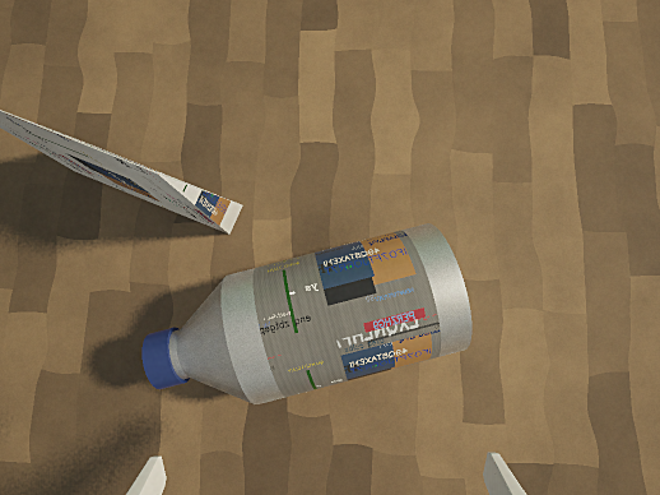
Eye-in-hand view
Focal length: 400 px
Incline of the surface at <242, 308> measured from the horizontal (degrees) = 22
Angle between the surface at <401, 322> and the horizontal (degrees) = 20
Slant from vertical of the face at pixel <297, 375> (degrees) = 47
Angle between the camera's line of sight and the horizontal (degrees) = 79
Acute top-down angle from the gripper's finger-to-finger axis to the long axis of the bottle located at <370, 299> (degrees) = 14
